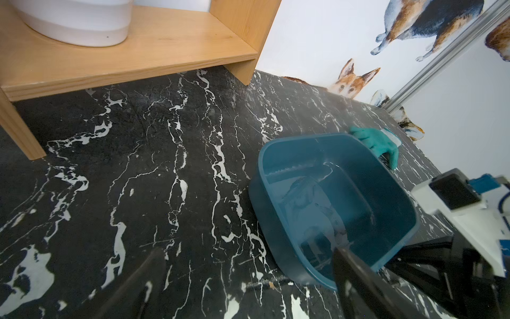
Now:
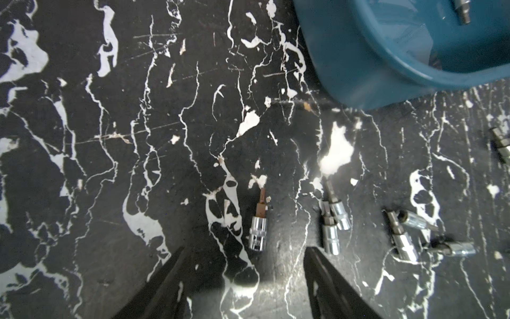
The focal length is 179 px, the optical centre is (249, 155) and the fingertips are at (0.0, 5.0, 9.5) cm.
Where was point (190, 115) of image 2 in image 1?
[182, 315]
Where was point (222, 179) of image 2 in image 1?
out of view
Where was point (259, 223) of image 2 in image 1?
out of view
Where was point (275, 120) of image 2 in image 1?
[250, 304]
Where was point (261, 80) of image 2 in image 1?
[237, 269]
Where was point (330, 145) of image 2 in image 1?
[292, 318]
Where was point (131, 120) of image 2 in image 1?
out of view
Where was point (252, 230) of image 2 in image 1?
out of view
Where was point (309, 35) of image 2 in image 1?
[264, 229]
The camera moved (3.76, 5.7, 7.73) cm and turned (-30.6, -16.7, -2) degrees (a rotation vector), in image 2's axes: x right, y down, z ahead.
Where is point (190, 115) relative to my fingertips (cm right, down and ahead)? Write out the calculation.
Match in image 1: (182, 315)
Lens distortion: small, but non-square pixels can throw off triangulation
Depth by eye ≈ 13.2 cm
Right of the camera ≈ -4.4 cm
Down from the camera ≈ -2.8 cm
Offset = (right, down, depth) - fingertips = (-4.4, -2.8, 13.2) - (0.0, 5.0, 9.5) = (-4.4, -7.8, 3.7) cm
Between the fingers? no
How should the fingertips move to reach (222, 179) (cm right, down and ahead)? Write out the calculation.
Match in image 1: out of view, so can't triangulate
Depth by eye ≈ 12.9 cm
Right of the camera = (x - centre x) × depth / focal length = (222 - 249) × 12.9 / 179 = -1.9 cm
Down from the camera = (y - centre y) × depth / focal length = (179 - 155) × 12.9 / 179 = 1.7 cm
Offset = (right, down, depth) - fingertips = (-1.9, 1.7, 12.9) - (0.0, 5.0, 9.5) = (-1.9, -3.3, 3.4) cm
Between the fingers? no
